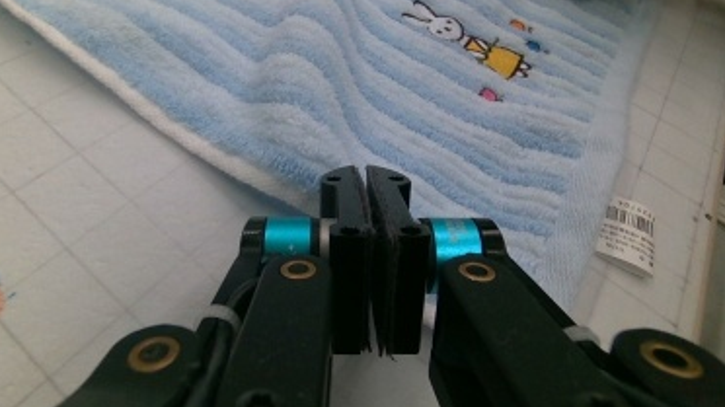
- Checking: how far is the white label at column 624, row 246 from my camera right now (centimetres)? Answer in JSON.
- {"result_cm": 14.1}
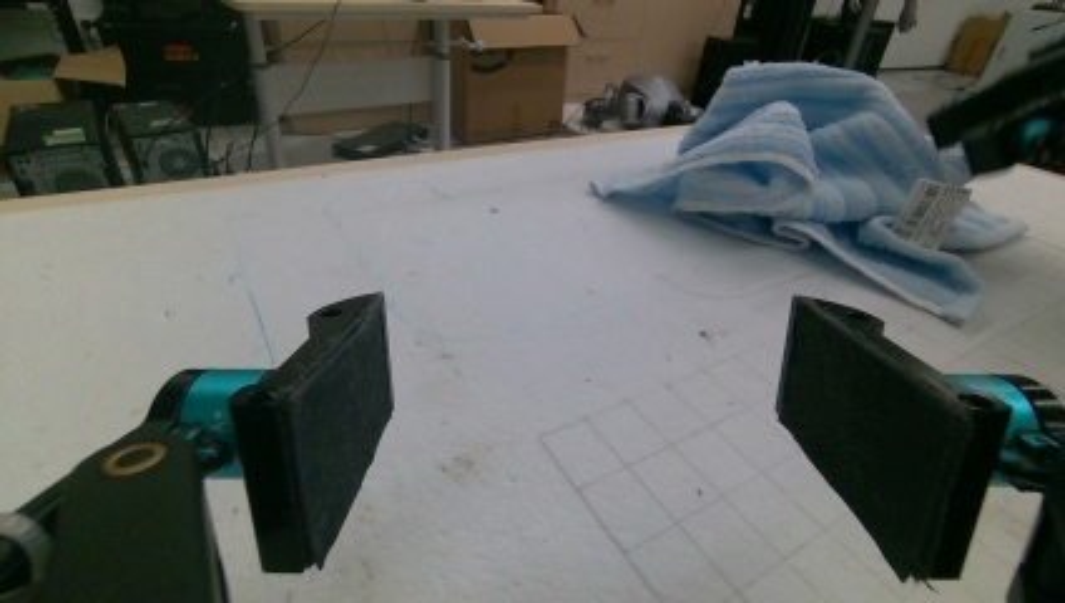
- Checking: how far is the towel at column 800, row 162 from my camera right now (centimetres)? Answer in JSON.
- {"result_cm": 29.1}
